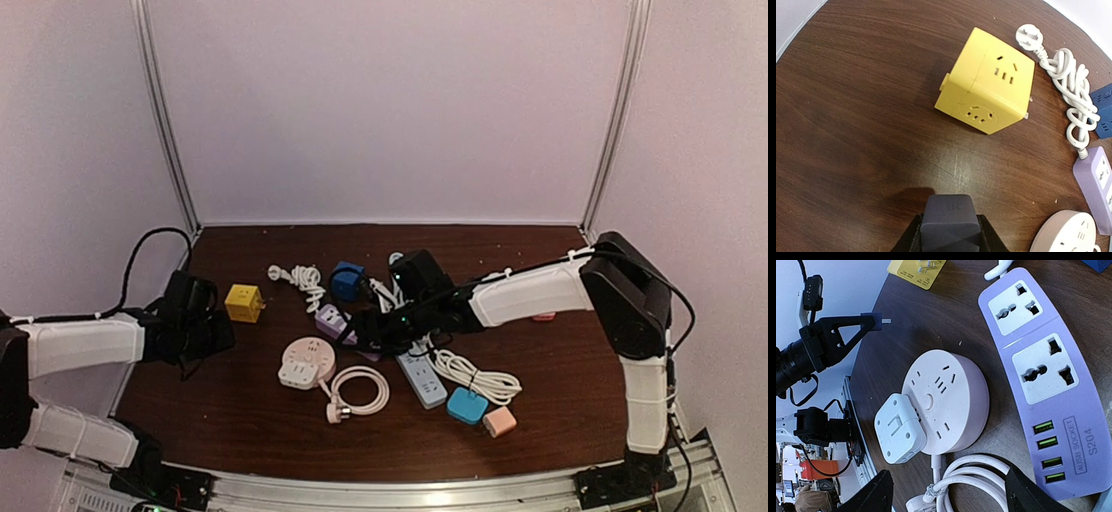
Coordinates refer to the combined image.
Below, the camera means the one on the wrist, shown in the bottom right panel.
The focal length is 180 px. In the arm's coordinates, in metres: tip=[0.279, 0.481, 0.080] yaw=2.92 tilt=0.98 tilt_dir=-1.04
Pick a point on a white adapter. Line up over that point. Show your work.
White adapter: pixel (899, 433)
Going straight down, the gripper lands at: (1000, 462)
Error right in the image ≈ -0.080 m
Error up in the image ≈ 0.025 m
Image right, in the arm's axes = (cos(yaw), sin(yaw)) = (cos(2.92), sin(2.92)) = (-0.976, 0.220)
Image up, in the arm's axes = (-sin(yaw), cos(yaw)) = (-0.220, -0.976)
Move = error right * image right + error up * image up = -0.080 * (-0.976, 0.220) + 0.025 * (-0.220, -0.976) = (0.073, -0.042) m
New position = tip + move = (0.279, 0.481) + (0.073, -0.042) = (0.352, 0.439) m
Length of the move = sqrt(0.073^2 + (-0.042)^2) = 0.084 m
Already lined up (within 0.02 m)? 0.084 >= 0.02, so no
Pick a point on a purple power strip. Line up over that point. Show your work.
Purple power strip: pixel (1044, 391)
Going straight down, the gripper lands at: (1000, 462)
Error right in the image ≈ 0.046 m
Error up in the image ≈ 0.048 m
Image right, in the arm's axes = (cos(yaw), sin(yaw)) = (cos(2.92), sin(2.92)) = (-0.976, 0.220)
Image up, in the arm's axes = (-sin(yaw), cos(yaw)) = (-0.220, -0.976)
Move = error right * image right + error up * image up = 0.046 * (-0.976, 0.220) + 0.048 * (-0.220, -0.976) = (-0.055, -0.037) m
New position = tip + move = (0.279, 0.481) + (-0.055, -0.037) = (0.224, 0.444) m
Length of the move = sqrt((-0.055)^2 + (-0.037)^2) = 0.066 m
Already lined up (within 0.02 m)? 0.066 >= 0.02, so no
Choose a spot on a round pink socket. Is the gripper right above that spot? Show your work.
Round pink socket: pixel (944, 412)
Going straight down, the gripper lands at: (1000, 462)
Error right in the image ≈ -0.037 m
Error up in the image ≈ 0.044 m
Image right, in the arm's axes = (cos(yaw), sin(yaw)) = (cos(2.92), sin(2.92)) = (-0.976, 0.220)
Image up, in the arm's axes = (-sin(yaw), cos(yaw)) = (-0.220, -0.976)
Move = error right * image right + error up * image up = -0.037 * (-0.976, 0.220) + 0.044 * (-0.220, -0.976) = (0.026, -0.051) m
New position = tip + move = (0.279, 0.481) + (0.026, -0.051) = (0.305, 0.430) m
Length of the move = sqrt(0.026^2 + (-0.051)^2) = 0.057 m
Lined up (within 0.02 m)? 0.057 >= 0.02, so no
